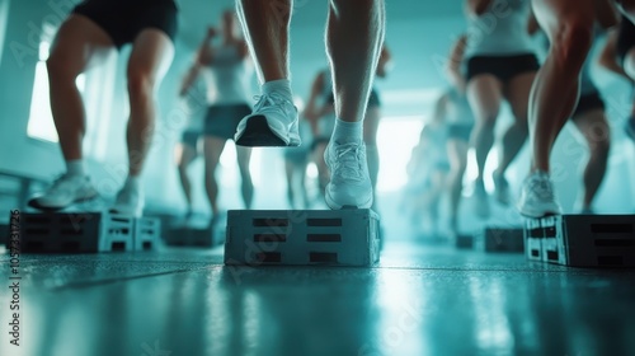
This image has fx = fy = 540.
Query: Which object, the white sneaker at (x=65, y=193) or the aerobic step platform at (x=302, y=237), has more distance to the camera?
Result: The white sneaker lies farther out.
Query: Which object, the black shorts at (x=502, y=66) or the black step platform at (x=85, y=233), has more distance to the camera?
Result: The black shorts lies farther out.
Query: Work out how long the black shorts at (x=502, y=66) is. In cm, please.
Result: I'd put the black shorts at (x=502, y=66) at 38cm.
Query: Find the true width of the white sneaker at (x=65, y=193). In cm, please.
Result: About 11cm across.
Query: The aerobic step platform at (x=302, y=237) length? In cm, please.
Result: Around 40cm, longest side.
